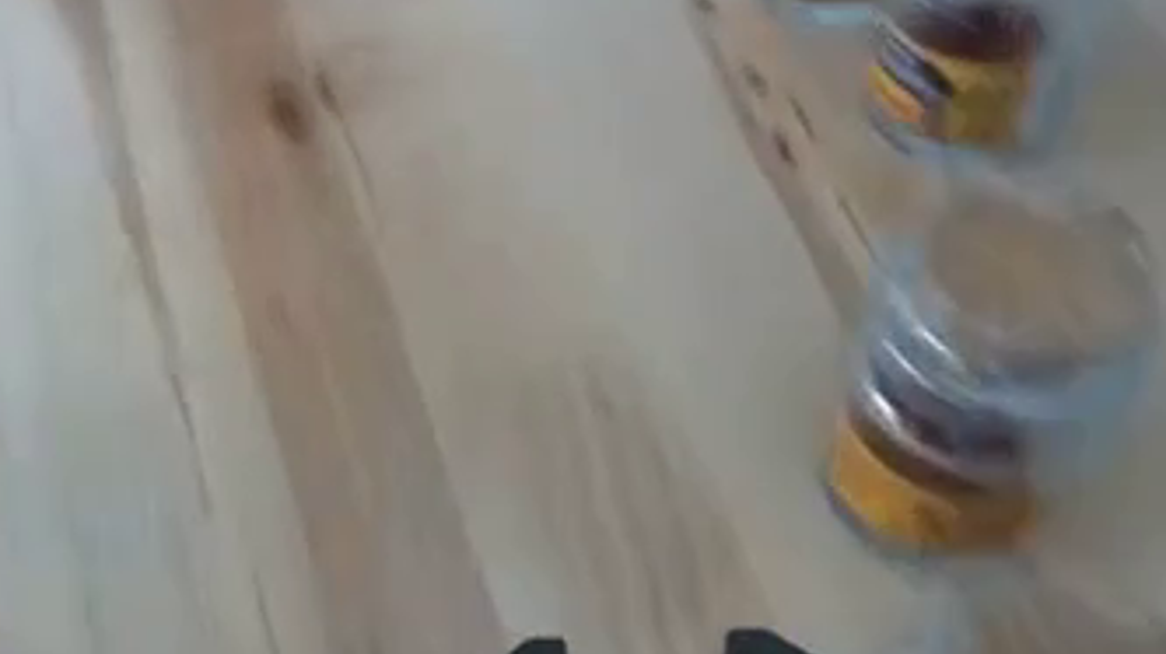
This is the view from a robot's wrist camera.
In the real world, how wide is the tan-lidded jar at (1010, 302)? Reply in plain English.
Just about 0.036 m.

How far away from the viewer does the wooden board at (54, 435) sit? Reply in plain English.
0.222 m.

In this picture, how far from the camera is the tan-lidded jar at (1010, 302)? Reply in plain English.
0.147 m.

